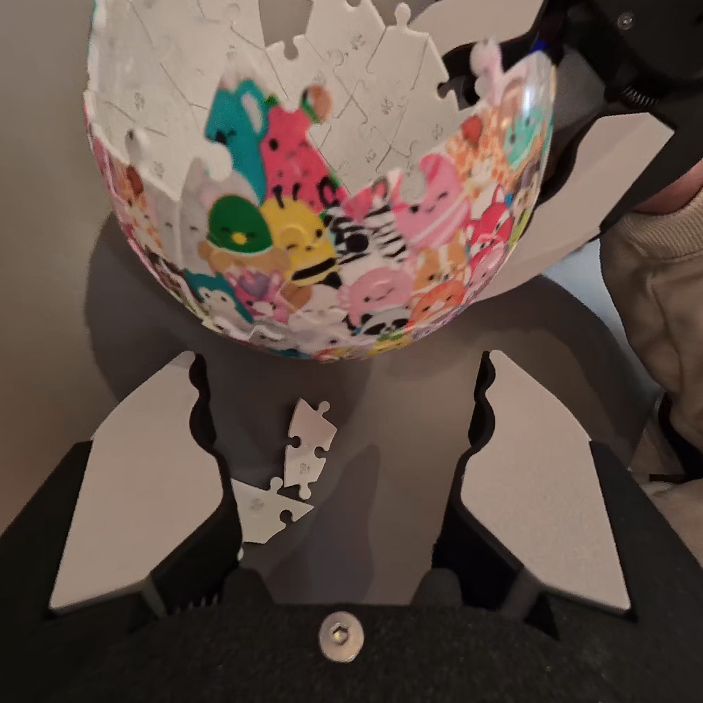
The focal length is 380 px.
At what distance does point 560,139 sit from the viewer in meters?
0.184

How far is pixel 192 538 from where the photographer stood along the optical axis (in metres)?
0.062

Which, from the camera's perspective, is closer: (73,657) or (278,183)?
(73,657)

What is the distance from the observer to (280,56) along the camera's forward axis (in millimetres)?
136

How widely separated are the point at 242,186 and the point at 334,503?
0.151 metres

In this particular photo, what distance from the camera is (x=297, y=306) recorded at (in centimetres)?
8.5

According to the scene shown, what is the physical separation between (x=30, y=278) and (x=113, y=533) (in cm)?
11.8

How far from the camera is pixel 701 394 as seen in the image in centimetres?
28.9

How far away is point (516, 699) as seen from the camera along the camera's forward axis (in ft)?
0.135

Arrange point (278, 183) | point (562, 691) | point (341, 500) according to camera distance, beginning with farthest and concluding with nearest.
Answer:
point (341, 500), point (278, 183), point (562, 691)

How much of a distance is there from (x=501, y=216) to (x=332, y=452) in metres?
0.131

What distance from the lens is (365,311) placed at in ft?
0.290

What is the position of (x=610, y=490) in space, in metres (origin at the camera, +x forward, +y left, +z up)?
(0.072, -0.050, -0.027)

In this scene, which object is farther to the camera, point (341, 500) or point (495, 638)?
point (341, 500)

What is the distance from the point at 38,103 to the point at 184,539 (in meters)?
0.178

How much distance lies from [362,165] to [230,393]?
0.108 metres

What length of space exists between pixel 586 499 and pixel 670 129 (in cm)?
15.2

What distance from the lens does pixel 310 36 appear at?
137 millimetres

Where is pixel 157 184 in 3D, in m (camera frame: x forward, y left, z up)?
(0.075, 0.038, 0.032)

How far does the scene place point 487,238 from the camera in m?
0.091

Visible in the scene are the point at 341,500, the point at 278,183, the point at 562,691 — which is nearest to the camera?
the point at 562,691

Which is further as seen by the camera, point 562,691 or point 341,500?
point 341,500

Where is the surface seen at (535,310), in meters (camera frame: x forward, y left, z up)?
(0.297, -0.142, 0.031)
